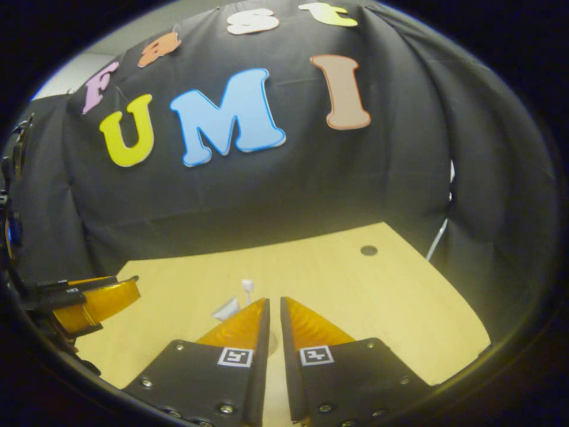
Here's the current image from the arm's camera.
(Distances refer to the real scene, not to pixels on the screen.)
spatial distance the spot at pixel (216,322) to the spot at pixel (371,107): 32.1 in
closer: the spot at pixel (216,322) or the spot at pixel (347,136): the spot at pixel (216,322)
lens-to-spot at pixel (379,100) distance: 18.4 in
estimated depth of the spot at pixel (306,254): 22.2 in
